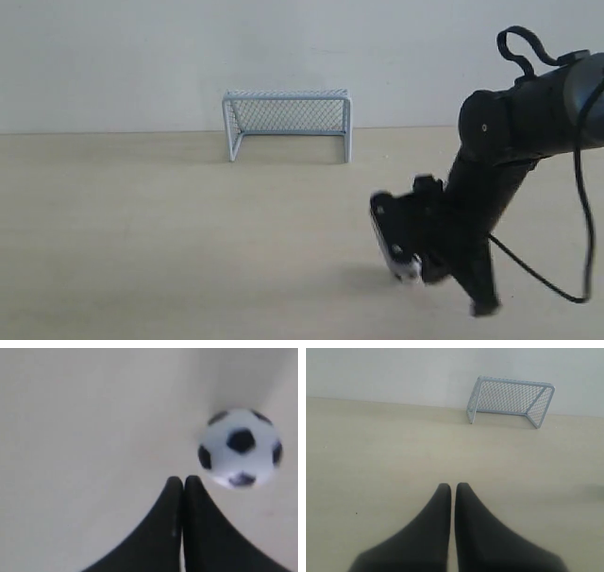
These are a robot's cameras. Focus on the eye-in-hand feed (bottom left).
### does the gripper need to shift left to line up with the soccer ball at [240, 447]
nope

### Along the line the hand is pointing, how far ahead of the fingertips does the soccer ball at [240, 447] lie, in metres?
0.012 metres along the approach axis.

